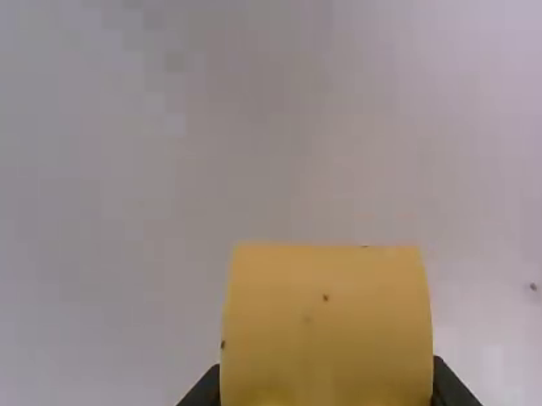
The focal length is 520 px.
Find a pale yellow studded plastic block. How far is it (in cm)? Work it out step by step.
Pixel: (328, 335)
Edges: (221, 379), (432, 379)
Size in the image = 432 − 221 = 211 px
Physical size ≈ 3.1 cm
Depth = focal length × physical size / size in the image = 520 × 3.1 / 211 = 7.6 cm
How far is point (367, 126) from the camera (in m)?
0.12
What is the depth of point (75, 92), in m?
0.12
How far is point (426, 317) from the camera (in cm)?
7.7
